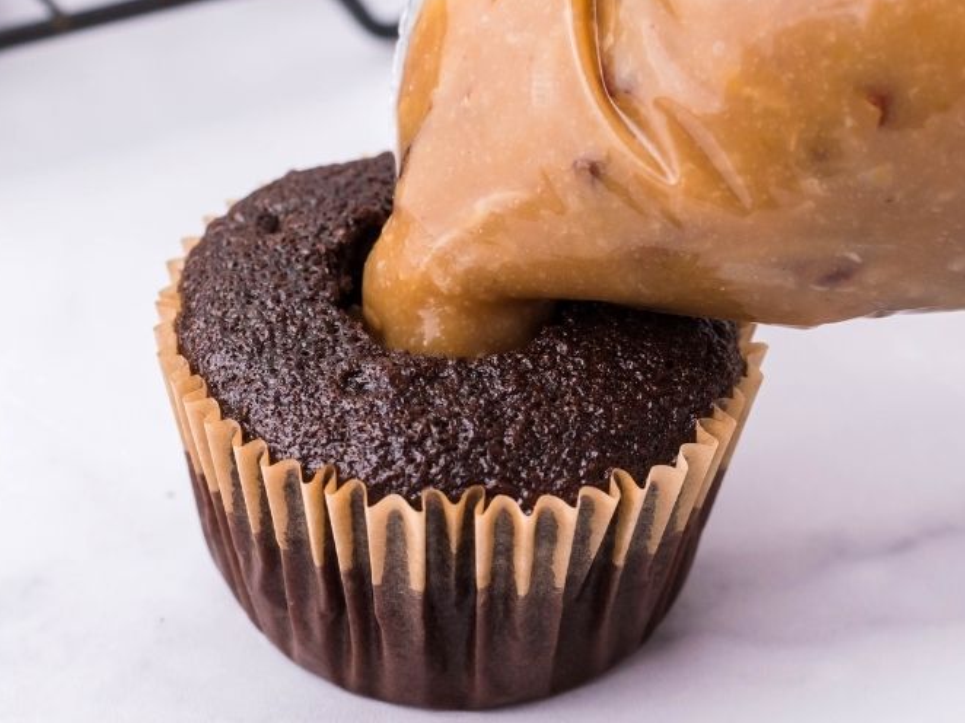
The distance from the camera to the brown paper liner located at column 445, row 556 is 12.1in.
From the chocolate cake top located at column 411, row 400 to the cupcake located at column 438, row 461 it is 0.3in.
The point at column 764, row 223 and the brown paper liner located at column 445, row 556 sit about 2.2in from each other.
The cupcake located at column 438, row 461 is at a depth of 11.9in.
